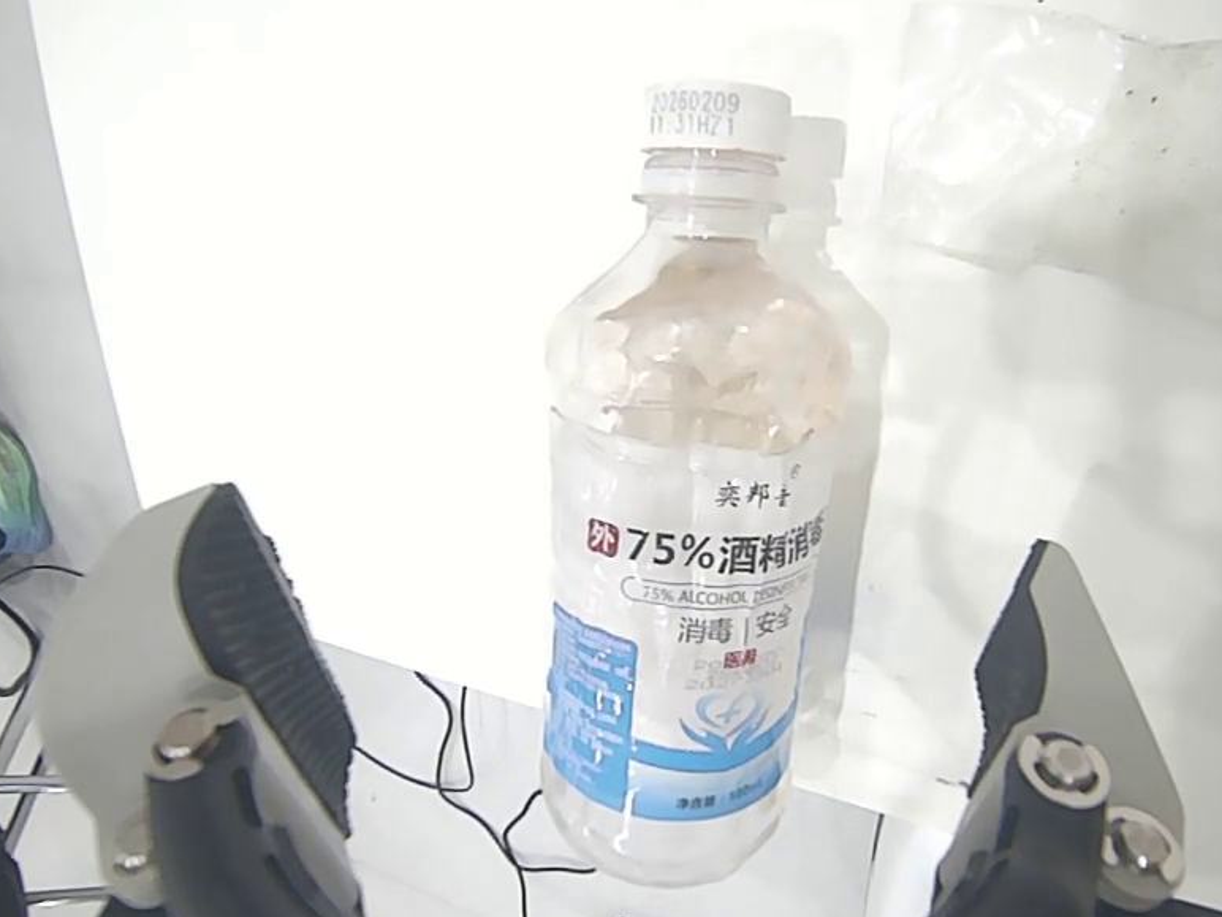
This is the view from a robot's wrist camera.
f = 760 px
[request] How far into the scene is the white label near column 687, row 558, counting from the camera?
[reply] I'd estimate 0.153 m.
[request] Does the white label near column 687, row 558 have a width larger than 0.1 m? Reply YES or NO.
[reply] NO
